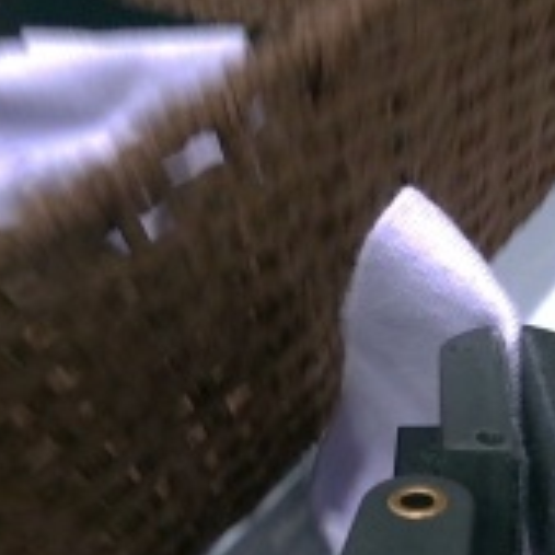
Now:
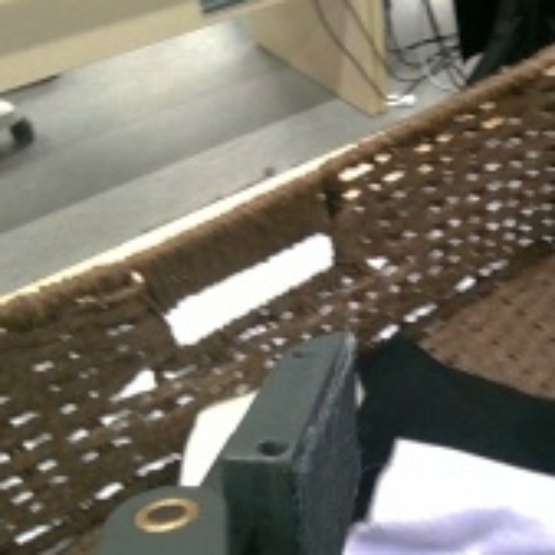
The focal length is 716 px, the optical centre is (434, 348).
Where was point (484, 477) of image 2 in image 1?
[115, 46]
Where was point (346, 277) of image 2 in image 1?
out of view
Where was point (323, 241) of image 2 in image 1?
out of view
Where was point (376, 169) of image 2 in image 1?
out of view
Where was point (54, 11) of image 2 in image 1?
out of view
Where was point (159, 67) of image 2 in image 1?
out of view
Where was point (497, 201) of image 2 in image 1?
out of view
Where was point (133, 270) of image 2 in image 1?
out of view
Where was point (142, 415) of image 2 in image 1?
out of view
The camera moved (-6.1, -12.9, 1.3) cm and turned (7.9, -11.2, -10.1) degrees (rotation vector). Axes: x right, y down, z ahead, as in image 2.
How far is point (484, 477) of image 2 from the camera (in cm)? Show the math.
Same point in image 1: (115, 46)
Lens distortion: small
Corrected for the turn = (115, 46) rotated by (-7.9, 11.2, 10.1) degrees = (324, 136)
Shift in y = 136 − 477 = -341 px
Pixels from centre = 136 − 348 = -212 px
Depth = (focal length × move down − pixels from centre × move ahead) ÷ shift = (716 × (-12.9) − (-212) × 1.3) ÷ (-341) = (-9236.4 − (-275.6)) ÷ (-341) = -8960.8 ÷ (-341) = 26.3 cm
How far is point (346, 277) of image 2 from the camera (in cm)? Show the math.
Same point in image 1: out of view, so can't triangulate
Depth by eye ≈ 32.4 cm
